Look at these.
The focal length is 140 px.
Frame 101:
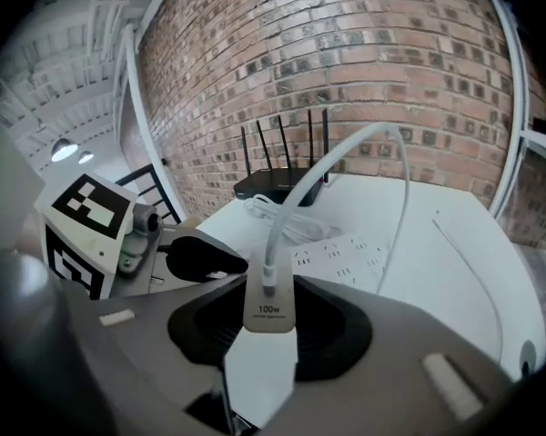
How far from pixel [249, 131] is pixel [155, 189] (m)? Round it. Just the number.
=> 1.34
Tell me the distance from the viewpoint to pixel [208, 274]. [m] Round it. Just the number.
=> 0.17
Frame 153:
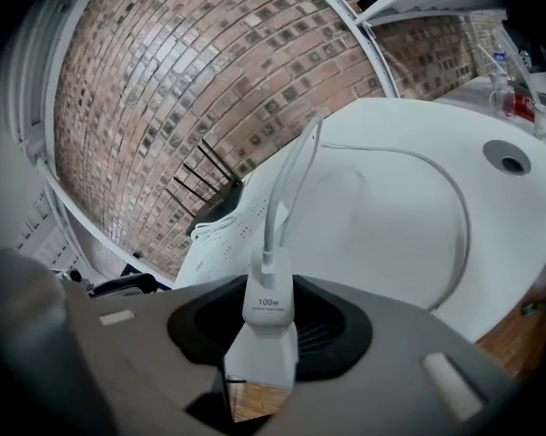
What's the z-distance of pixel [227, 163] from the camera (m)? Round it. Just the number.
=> 0.53
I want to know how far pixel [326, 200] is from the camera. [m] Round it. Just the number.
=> 0.18
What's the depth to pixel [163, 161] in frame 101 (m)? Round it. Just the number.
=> 1.24
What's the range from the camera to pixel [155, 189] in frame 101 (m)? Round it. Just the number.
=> 1.20
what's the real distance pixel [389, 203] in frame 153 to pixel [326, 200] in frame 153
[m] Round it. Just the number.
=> 0.08
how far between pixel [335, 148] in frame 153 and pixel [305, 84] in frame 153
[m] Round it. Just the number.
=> 0.32
